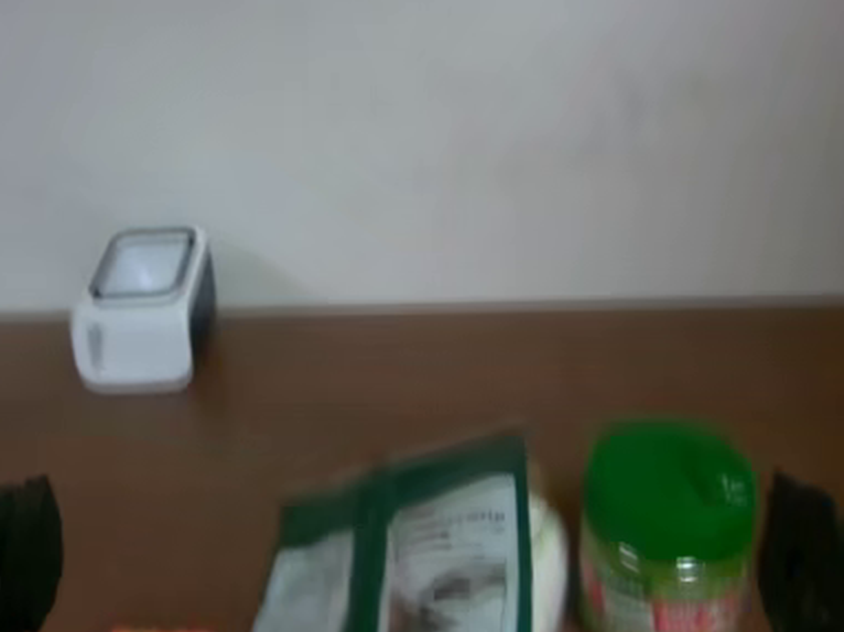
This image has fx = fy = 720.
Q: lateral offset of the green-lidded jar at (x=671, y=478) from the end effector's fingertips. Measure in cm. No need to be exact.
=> 11 cm right
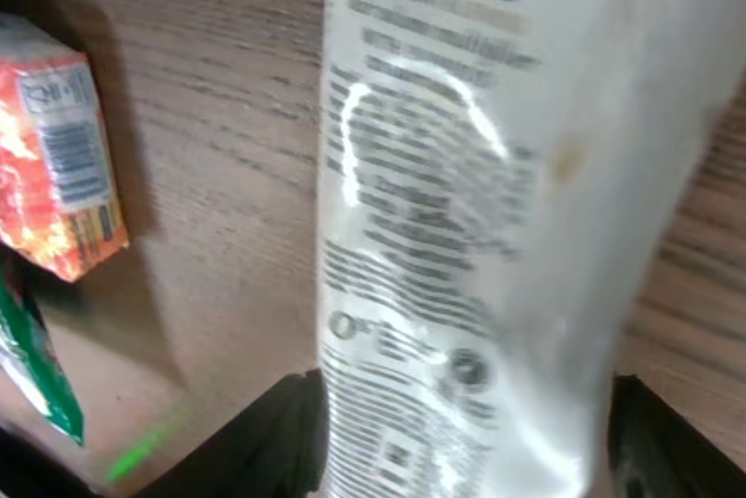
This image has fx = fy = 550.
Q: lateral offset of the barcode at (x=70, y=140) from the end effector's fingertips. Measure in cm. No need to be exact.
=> 11 cm left
